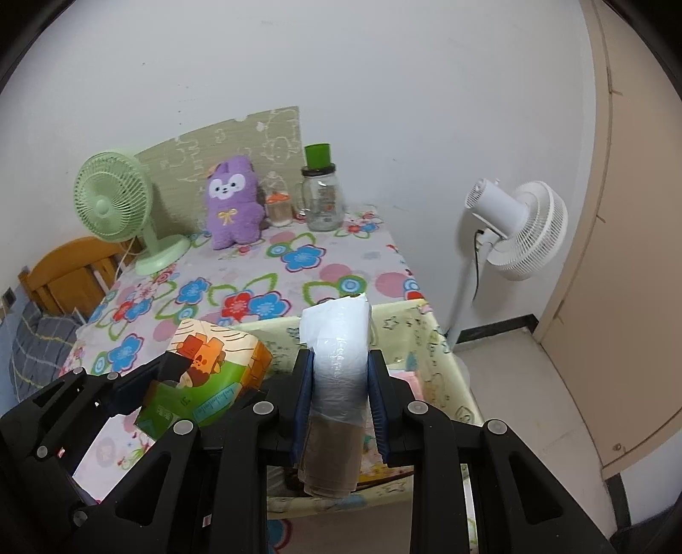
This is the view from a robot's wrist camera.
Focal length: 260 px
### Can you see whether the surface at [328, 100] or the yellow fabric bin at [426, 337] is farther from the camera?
The surface at [328, 100].

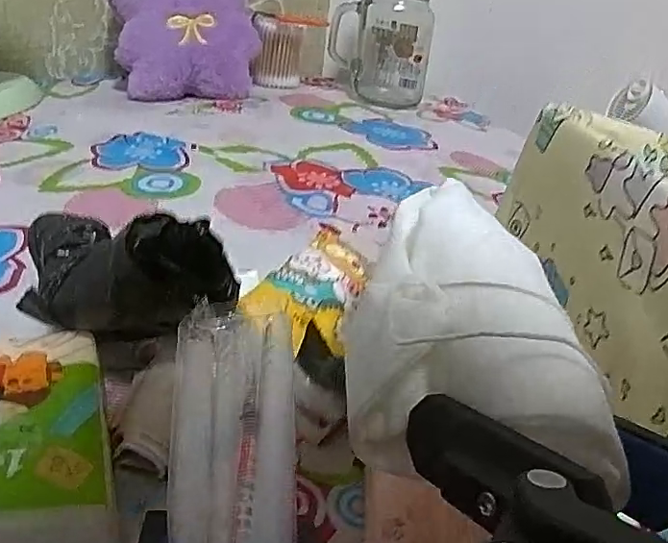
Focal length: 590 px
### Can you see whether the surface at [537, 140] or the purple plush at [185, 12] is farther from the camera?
The purple plush at [185, 12].

